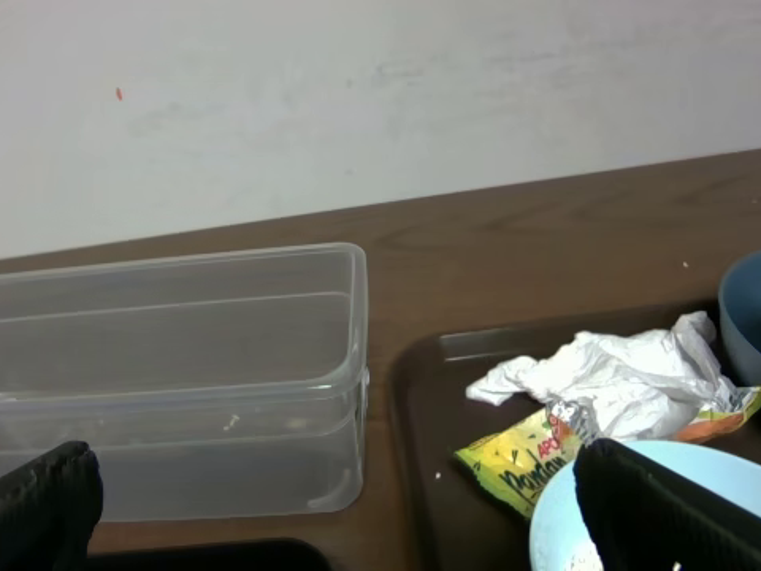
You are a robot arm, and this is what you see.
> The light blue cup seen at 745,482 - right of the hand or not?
yes
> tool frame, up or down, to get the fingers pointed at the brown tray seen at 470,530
down
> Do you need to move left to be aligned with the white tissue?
no
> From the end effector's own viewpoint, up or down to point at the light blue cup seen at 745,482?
down
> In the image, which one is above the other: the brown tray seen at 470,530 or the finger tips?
the finger tips
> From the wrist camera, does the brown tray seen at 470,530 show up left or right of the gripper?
right
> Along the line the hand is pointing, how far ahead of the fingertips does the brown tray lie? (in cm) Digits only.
10.2
